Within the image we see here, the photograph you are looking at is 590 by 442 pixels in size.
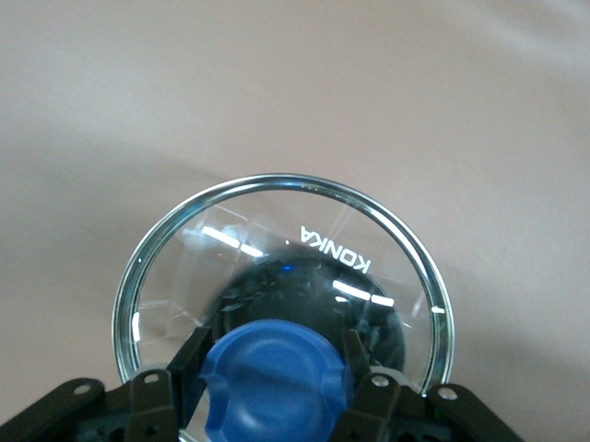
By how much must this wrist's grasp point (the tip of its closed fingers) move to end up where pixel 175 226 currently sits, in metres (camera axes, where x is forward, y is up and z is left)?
(0.012, 0.061, 0.050)

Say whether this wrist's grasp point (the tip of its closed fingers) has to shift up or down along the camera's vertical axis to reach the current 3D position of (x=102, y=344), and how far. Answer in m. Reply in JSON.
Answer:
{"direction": "down", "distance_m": 0.063}

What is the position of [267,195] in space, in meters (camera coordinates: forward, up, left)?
(0.339, 0.028, 0.028)

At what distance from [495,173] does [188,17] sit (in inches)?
13.59

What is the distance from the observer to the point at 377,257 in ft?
1.131

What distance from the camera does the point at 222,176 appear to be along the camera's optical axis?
0.359 meters

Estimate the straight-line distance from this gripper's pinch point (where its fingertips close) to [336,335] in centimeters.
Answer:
3.1

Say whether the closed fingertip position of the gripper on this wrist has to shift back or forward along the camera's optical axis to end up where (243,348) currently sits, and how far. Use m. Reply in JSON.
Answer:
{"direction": "back", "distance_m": 0.032}

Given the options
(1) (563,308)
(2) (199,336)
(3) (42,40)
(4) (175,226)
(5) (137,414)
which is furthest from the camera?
(1) (563,308)

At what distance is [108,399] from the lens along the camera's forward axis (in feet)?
0.356

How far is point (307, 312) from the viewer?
0.174m

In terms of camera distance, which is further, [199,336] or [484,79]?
[484,79]

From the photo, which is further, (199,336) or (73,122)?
(73,122)

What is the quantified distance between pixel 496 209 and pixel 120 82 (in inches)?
15.79

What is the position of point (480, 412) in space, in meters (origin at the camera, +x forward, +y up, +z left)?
(0.098, -0.052, -0.050)

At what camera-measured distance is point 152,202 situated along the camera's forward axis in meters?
0.360

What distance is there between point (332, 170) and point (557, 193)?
9.22 inches

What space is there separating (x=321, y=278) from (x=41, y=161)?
33.2 centimetres

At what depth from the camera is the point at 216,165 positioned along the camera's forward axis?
35.8 centimetres

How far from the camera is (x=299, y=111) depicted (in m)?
0.356

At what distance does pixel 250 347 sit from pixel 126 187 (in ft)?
0.941

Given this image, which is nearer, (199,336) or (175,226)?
(199,336)

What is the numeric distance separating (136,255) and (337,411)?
0.116 metres

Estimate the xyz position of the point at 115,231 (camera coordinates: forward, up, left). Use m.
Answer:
(0.361, -0.007, 0.185)

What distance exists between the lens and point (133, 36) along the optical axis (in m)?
0.349

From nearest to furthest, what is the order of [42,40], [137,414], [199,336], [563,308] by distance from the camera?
[137,414]
[199,336]
[42,40]
[563,308]

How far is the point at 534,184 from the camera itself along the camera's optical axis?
0.364 m
